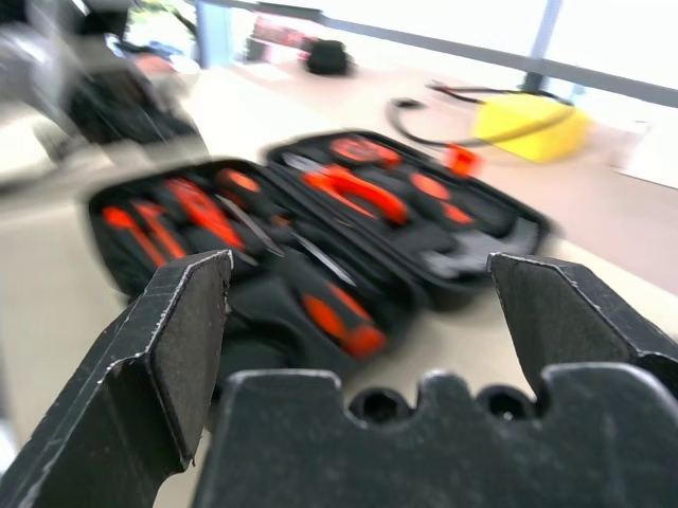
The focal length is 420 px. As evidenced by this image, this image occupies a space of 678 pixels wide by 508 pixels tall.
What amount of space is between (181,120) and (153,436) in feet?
0.998

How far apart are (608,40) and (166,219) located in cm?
83.9

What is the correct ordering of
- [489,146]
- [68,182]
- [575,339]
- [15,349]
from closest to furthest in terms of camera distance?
[575,339], [15,349], [68,182], [489,146]

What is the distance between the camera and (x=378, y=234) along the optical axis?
0.295 meters

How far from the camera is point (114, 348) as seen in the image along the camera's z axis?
60 millimetres

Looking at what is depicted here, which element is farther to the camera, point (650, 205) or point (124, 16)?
point (650, 205)

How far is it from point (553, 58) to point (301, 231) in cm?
78.6

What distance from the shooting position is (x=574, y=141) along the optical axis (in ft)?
1.728

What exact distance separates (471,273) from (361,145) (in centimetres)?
20.2

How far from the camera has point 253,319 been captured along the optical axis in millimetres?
232

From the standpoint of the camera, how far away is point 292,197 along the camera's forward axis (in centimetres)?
33.3

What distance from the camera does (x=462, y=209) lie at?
1.100 feet

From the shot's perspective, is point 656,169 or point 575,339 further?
point 656,169

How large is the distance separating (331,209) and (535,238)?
0.151 metres

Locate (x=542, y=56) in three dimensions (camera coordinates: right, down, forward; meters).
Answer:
(0.414, -0.386, 0.835)

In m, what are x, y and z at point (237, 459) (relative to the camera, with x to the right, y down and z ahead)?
(-0.010, 0.022, 0.043)

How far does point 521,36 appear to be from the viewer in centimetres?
84.0

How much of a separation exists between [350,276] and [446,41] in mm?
852

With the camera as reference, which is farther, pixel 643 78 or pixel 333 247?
pixel 643 78

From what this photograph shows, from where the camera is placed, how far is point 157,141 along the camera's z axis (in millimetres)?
312

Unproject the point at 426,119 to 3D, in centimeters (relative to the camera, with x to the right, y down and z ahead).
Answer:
(12.9, -18.6, 59.5)

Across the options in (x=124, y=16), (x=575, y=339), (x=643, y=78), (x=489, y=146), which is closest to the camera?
(x=575, y=339)

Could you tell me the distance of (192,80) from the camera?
2.295ft
